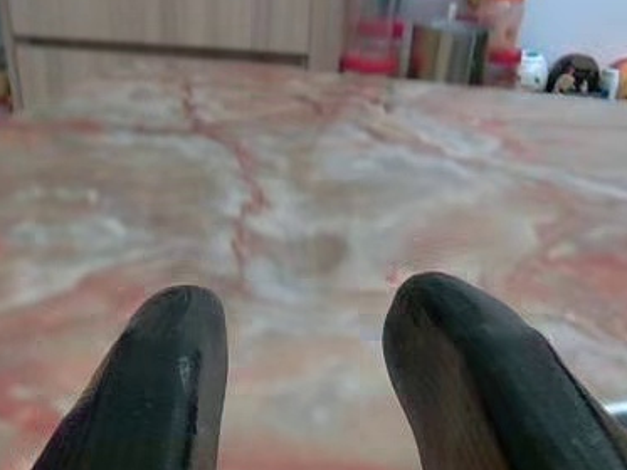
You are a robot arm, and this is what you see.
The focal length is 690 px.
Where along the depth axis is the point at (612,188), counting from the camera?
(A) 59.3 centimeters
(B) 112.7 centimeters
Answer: A
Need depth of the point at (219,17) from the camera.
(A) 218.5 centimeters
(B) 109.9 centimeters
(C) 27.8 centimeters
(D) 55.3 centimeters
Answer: B
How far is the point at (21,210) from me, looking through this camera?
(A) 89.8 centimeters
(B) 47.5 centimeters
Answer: B
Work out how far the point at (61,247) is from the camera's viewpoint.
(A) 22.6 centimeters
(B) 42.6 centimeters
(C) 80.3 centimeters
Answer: B
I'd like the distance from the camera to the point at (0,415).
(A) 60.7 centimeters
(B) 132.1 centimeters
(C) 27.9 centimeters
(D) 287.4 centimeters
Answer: C
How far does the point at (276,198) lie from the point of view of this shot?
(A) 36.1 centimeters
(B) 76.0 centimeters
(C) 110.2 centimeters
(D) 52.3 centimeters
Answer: D
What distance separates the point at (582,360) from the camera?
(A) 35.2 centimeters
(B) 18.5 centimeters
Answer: A
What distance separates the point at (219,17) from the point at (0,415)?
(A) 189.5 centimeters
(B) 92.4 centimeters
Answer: B
